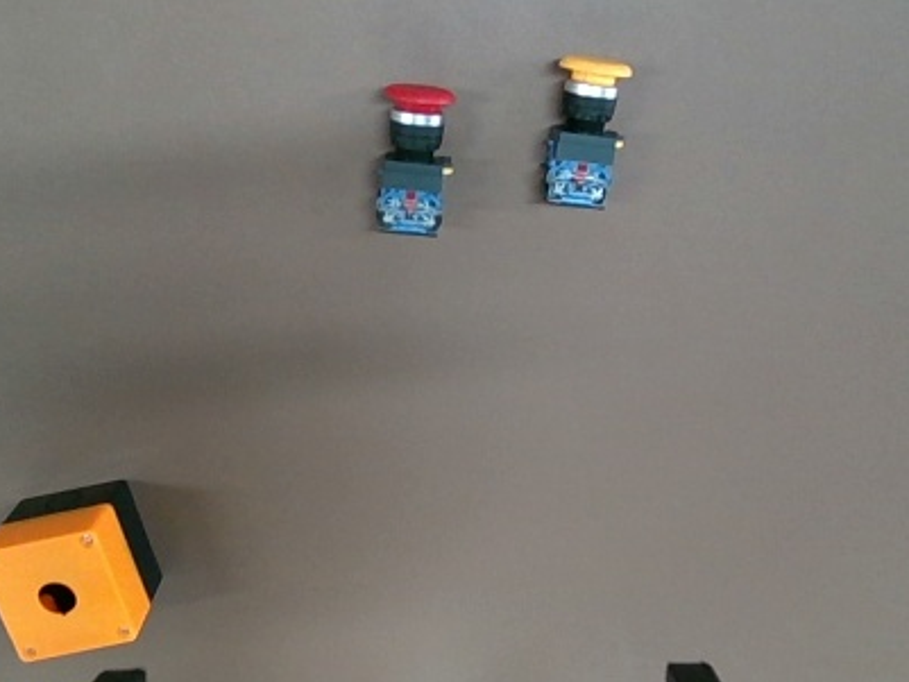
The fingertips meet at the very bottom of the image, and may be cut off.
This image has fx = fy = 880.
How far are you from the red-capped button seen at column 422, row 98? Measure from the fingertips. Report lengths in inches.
13.8 in
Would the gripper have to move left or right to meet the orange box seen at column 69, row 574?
left
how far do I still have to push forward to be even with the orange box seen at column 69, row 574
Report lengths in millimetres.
329 mm
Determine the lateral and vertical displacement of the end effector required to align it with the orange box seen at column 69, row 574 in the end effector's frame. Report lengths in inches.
left 8.4 in; down 4.0 in
